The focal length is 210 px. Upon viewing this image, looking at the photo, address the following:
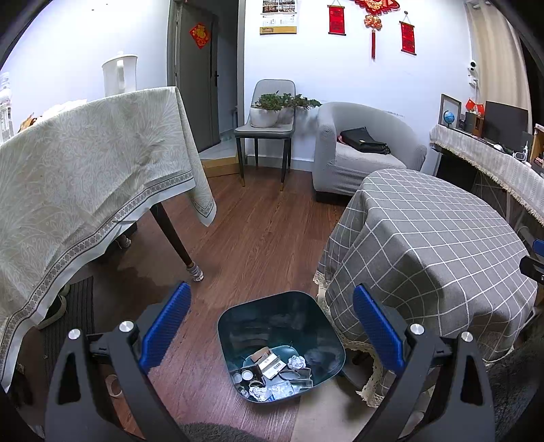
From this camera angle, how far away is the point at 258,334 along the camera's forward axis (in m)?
0.551

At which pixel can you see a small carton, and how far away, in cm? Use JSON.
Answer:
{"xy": [269, 366], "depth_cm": 52.9}

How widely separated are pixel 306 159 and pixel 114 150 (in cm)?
169.1

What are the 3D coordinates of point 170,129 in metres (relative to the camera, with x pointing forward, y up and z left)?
(0.435, 0.237, 0.245)

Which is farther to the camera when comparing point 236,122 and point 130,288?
point 236,122

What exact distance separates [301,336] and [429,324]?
0.427 metres

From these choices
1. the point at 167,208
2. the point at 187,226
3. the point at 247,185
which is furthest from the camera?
the point at 247,185

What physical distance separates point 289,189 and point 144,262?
1099mm

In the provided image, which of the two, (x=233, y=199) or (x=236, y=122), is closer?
(x=233, y=199)

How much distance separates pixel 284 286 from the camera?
2.689 ft

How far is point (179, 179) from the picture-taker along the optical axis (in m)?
0.498

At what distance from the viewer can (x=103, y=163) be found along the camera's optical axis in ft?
0.953

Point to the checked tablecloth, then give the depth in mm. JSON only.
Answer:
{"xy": [425, 245], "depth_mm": 227}

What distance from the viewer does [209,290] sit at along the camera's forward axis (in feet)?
2.599

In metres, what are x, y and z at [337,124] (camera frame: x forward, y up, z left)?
(1.400, 0.765, -0.514)

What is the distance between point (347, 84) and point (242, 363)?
75.46 inches

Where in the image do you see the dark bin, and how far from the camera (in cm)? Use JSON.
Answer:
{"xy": [280, 341], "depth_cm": 59.4}

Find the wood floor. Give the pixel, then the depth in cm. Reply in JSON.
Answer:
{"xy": [258, 238], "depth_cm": 107.3}

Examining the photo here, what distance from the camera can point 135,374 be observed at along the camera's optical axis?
44 millimetres

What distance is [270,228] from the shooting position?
1.137m

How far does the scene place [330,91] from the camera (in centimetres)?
142.1
